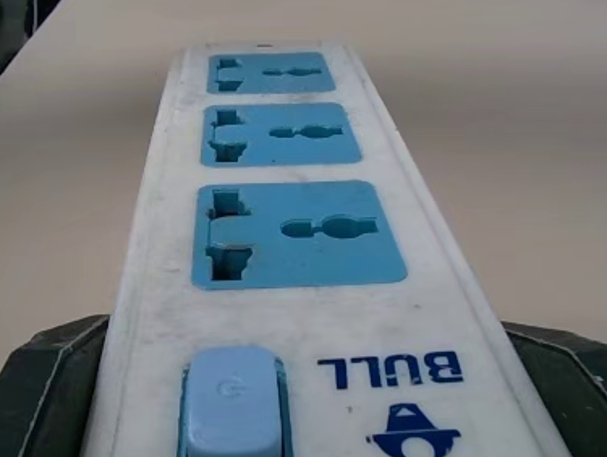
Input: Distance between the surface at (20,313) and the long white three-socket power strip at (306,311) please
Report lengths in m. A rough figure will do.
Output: ~0.10 m.
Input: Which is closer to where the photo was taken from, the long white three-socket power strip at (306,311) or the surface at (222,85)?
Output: The long white three-socket power strip at (306,311).
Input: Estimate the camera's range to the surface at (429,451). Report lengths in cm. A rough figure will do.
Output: ~7 cm.
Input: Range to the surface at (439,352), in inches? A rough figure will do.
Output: ~3 in.
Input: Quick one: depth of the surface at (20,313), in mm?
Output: ~150 mm.
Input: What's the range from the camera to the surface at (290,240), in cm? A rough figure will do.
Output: ~10 cm.
